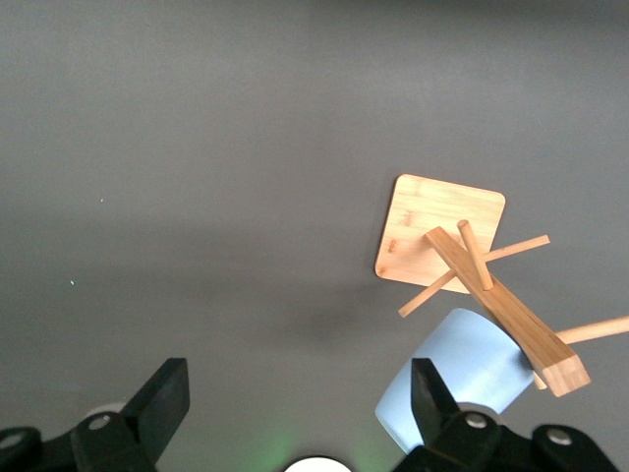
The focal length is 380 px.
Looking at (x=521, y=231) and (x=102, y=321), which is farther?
(x=102, y=321)

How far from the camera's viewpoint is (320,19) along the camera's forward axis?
1.635 ft

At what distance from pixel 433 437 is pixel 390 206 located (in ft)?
1.49

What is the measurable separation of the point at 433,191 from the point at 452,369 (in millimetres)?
320

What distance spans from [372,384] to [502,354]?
0.41 meters

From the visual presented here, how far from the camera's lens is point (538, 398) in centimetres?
64.3

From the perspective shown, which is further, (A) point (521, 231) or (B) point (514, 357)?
(A) point (521, 231)

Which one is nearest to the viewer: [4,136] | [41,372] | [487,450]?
[487,450]

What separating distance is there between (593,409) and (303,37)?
2.492ft

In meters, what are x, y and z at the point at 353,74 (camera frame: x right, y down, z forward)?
(0.049, -0.222, 0.515)

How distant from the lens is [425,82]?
515mm

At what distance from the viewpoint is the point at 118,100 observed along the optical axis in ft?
1.75

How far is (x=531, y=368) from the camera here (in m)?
0.27

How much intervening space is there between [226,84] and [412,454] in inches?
20.89

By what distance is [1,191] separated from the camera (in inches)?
22.53

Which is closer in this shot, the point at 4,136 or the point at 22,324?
the point at 4,136

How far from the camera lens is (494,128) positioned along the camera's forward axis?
52.9 cm

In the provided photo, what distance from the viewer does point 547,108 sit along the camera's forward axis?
0.52 meters

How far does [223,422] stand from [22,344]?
1.207ft

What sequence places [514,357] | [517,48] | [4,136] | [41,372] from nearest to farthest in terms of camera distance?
1. [514,357]
2. [517,48]
3. [4,136]
4. [41,372]

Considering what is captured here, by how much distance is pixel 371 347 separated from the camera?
625 mm

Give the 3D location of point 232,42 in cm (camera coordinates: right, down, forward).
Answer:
(-11.4, -26.2, 50.9)

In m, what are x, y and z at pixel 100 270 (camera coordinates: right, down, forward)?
(-0.345, 0.053, 0.602)
